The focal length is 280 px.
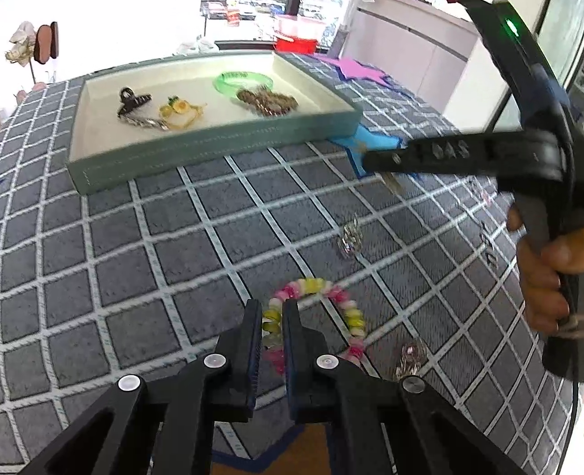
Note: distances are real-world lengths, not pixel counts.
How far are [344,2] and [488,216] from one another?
228.7 cm

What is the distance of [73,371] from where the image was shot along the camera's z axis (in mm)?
102

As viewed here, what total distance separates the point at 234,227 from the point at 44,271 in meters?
0.141

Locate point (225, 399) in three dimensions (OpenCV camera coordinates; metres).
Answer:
(-0.017, 0.043, 0.063)

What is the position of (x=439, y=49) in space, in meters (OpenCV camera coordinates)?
(0.913, -1.121, 1.212)

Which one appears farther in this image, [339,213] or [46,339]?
[339,213]

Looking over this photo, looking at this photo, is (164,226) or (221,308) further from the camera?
(164,226)

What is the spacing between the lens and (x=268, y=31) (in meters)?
1.724

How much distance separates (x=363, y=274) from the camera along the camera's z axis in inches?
7.25

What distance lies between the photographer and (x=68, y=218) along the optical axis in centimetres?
15.8

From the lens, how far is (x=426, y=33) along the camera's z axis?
1.231 meters

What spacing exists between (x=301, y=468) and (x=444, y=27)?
1922mm

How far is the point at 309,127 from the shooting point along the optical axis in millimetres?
254

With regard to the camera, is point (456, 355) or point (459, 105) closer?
point (456, 355)

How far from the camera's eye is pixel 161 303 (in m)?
0.142

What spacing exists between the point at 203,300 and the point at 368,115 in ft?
1.067

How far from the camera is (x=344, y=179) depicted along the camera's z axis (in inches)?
9.62

